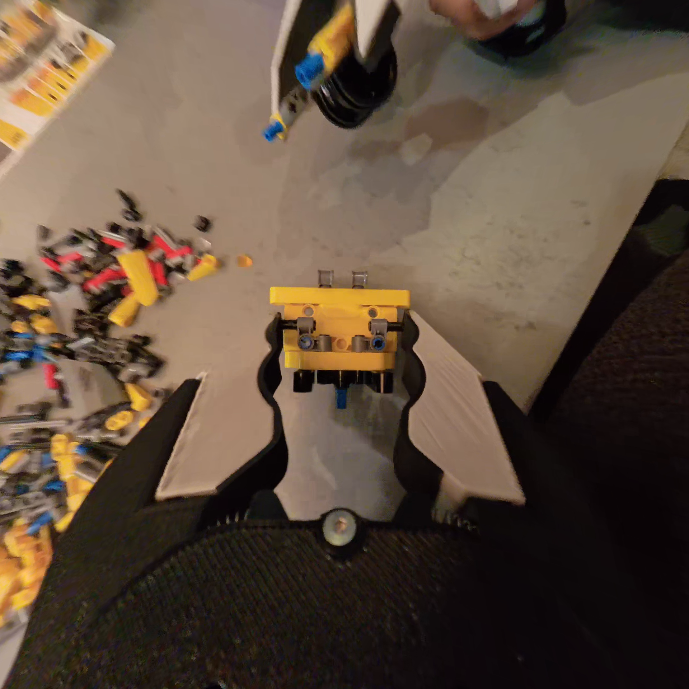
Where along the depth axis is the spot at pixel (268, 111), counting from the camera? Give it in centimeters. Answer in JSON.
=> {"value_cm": 20.4}
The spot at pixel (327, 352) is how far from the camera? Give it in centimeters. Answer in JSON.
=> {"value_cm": 12.7}
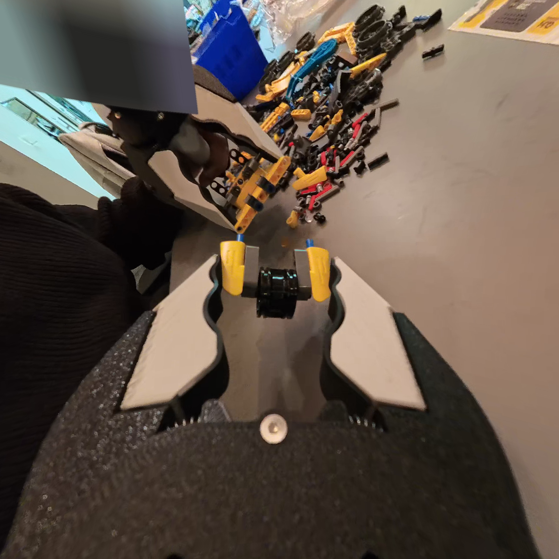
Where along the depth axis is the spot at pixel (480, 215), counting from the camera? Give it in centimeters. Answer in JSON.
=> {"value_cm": 13.1}
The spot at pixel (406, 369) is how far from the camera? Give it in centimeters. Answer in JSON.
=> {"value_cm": 6.9}
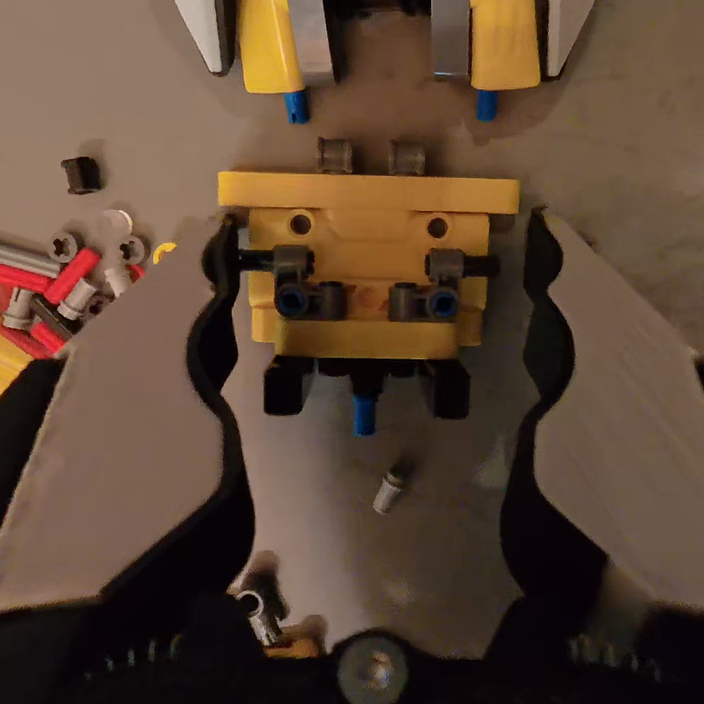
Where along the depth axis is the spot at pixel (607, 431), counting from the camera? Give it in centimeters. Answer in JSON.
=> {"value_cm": 8.0}
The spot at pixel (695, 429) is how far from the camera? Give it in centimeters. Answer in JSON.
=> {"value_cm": 7.9}
